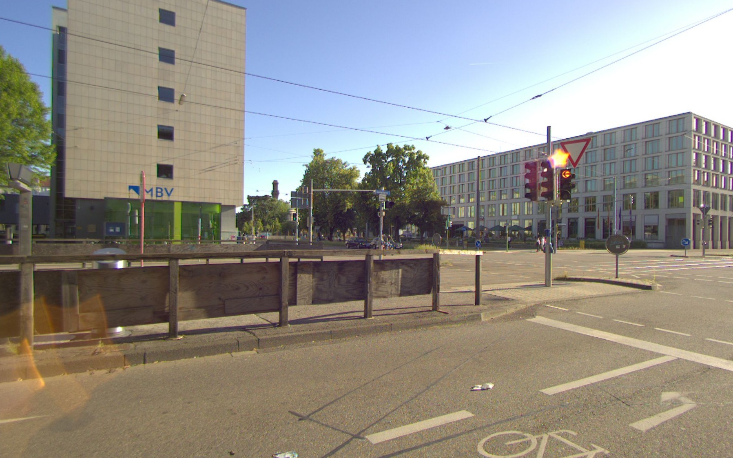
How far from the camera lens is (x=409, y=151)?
6820 centimetres

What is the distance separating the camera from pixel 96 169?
33220 mm

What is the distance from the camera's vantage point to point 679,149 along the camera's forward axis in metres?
71.2

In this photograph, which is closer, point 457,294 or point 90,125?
point 457,294

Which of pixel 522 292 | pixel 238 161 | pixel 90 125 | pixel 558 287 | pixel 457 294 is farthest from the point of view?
pixel 238 161

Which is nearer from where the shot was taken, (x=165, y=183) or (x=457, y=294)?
(x=457, y=294)

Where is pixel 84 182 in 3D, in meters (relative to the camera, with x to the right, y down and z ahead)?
(-23.00, -3.62, 32.78)

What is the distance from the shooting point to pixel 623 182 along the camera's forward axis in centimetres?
7925

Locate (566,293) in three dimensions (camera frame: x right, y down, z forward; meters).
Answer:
(4.77, 1.49, 9.58)

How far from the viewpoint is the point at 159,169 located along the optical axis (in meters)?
42.0

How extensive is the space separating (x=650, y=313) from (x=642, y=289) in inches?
137

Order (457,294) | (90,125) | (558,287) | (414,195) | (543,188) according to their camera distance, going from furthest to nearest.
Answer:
(414,195) > (90,125) > (543,188) > (558,287) > (457,294)

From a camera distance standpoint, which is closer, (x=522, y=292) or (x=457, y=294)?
(x=457, y=294)

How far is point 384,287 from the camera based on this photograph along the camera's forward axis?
22.0 ft

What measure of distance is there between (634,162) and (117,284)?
91.4 meters

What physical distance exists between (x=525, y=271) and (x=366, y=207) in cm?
5612

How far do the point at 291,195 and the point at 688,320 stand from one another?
30.5m

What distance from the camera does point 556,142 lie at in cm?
1094

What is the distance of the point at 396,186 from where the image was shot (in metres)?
62.3

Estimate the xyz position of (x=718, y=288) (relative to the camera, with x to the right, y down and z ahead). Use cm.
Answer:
(999, 163, 1138)

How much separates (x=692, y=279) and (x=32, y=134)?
3688 centimetres

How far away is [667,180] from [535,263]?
229 ft

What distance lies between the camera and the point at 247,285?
5547 mm
